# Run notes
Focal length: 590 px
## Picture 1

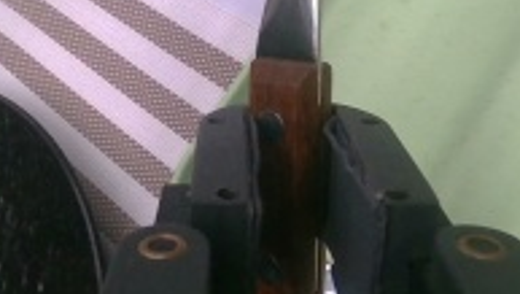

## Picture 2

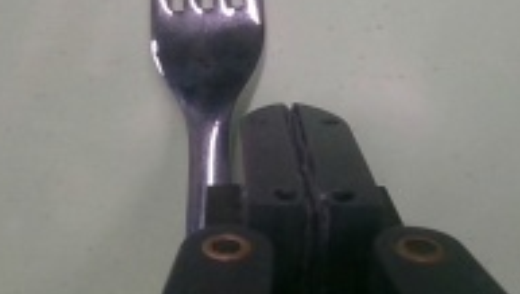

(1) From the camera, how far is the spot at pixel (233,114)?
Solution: 11.9 centimeters
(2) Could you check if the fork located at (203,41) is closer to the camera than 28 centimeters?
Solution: Yes
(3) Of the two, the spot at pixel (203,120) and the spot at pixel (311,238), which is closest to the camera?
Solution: The spot at pixel (311,238)
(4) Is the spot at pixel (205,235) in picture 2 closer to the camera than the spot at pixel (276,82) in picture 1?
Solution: Yes
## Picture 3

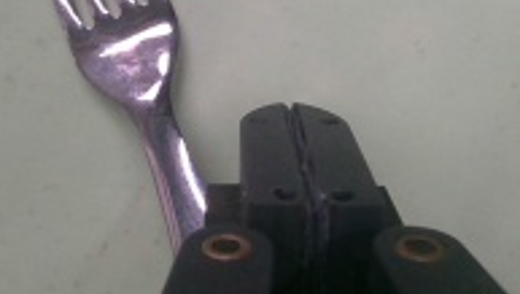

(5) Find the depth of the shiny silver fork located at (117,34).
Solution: 12.8 centimeters
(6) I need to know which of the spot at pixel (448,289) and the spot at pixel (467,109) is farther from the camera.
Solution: The spot at pixel (467,109)
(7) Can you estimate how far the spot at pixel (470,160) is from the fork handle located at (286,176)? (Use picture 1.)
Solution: 9.2 centimeters
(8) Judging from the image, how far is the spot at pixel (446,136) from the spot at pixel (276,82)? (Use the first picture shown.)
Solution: 9.6 centimeters
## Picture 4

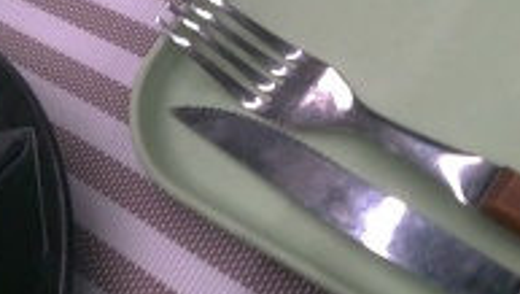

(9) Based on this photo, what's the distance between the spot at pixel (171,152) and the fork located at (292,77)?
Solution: 4.3 centimeters
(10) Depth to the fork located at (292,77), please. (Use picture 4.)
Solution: 17.8 centimeters
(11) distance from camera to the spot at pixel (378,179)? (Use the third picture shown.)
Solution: 11.7 centimeters
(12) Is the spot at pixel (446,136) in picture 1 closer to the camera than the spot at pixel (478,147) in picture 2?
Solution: No
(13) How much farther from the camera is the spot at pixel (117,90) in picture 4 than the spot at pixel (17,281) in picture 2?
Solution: 8.1 centimeters
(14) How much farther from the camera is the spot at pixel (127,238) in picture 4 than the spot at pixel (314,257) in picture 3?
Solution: 9.3 centimeters
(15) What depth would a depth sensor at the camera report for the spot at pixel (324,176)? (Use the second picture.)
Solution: 8.2 centimeters
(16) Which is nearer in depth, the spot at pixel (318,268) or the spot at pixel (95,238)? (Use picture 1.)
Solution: The spot at pixel (318,268)
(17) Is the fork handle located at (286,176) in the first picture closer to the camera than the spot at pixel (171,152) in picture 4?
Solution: Yes
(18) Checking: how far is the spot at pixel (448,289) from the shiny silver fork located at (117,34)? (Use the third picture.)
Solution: 9.1 centimeters
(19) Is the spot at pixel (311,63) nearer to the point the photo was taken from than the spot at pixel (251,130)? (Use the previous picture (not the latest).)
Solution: No
